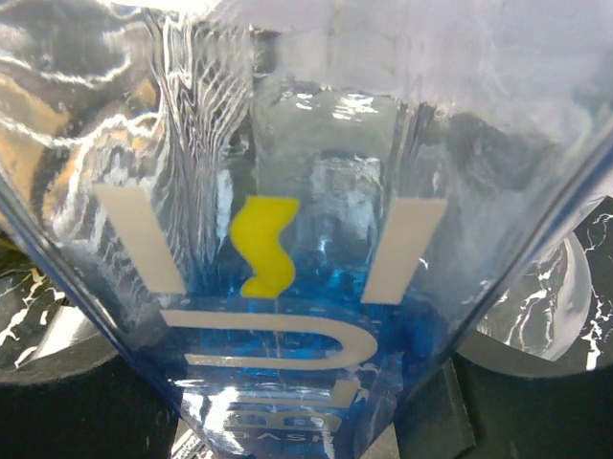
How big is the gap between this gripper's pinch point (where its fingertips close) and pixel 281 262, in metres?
0.088

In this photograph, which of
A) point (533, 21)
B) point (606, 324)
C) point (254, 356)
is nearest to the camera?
point (533, 21)

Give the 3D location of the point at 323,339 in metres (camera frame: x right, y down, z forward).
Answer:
(0.003, 0.019, 0.071)

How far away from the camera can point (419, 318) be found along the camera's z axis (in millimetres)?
69

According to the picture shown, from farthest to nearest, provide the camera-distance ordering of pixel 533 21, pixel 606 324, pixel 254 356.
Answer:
pixel 606 324
pixel 254 356
pixel 533 21

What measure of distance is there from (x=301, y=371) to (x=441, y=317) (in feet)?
0.091

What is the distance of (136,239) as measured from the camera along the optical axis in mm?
58

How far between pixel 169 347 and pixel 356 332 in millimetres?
33

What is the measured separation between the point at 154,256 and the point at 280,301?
0.020 metres

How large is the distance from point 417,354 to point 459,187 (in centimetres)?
3.4

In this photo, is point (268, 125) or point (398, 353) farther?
point (398, 353)

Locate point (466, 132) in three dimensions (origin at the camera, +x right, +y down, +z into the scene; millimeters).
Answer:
(20, -12, 52)

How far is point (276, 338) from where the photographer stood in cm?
7.1

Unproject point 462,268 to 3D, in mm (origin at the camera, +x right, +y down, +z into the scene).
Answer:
(23, 6, 63)

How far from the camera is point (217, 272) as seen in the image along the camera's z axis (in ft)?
0.206

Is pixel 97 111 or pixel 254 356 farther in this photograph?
pixel 254 356

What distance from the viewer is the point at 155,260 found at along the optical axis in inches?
2.39

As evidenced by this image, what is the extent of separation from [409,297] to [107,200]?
0.047m

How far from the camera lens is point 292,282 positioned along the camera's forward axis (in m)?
0.064

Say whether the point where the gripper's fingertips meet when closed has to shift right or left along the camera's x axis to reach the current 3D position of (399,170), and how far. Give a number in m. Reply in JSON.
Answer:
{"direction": "right", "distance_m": 0.018}

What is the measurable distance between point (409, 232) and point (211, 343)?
39 millimetres

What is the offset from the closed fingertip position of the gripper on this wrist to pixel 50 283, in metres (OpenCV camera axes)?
(-0.198, 0.022, 0.174)

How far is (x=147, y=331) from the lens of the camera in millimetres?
70

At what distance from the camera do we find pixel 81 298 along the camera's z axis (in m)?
0.065

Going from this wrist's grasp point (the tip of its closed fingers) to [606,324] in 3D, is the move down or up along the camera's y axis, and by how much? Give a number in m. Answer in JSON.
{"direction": "down", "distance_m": 0.052}

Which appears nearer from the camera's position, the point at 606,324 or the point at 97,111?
the point at 97,111

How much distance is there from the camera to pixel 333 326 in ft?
0.227
